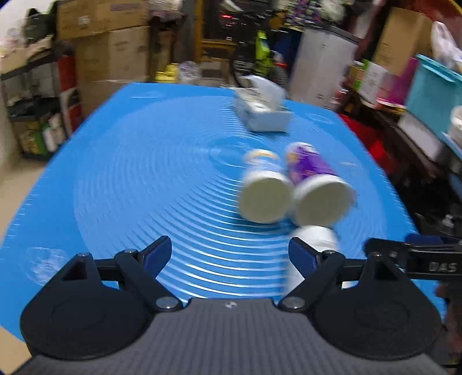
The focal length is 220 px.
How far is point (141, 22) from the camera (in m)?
0.847
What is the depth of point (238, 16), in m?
1.101
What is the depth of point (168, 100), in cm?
49.7
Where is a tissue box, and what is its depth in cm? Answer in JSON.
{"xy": [252, 110], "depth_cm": 41.2}
